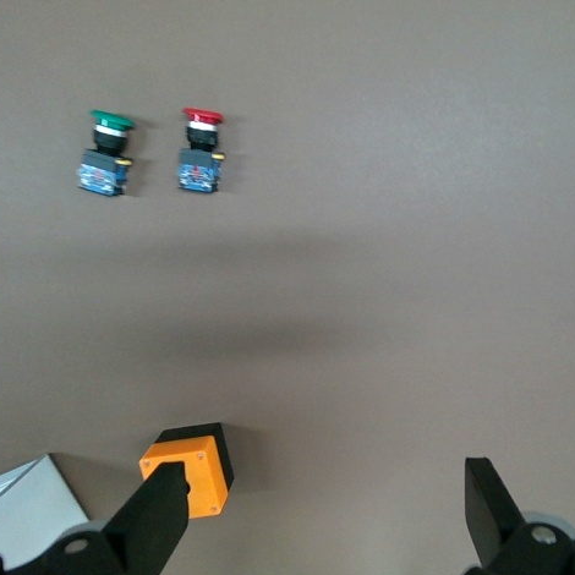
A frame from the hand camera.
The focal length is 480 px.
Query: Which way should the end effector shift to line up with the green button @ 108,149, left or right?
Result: The green button @ 108,149? left.
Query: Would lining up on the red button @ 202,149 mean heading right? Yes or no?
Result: No
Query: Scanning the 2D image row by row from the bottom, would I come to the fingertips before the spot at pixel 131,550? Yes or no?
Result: No.
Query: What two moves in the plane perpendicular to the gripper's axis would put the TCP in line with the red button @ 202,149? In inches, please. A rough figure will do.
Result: Aligning the claw with the red button @ 202,149 in gripper coordinates takes 5 in left and 7 in up.
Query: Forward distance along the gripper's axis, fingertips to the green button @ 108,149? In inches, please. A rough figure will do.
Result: I'd say 13 in.
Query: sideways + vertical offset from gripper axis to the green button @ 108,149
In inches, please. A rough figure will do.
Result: It's 9 in left and 7 in up in the gripper's frame.
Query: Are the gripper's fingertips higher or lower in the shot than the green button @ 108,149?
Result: The gripper's fingertips are lower in the shot.
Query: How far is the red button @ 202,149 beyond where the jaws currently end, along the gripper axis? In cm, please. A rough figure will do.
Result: Roughly 32 cm ahead of the tips.
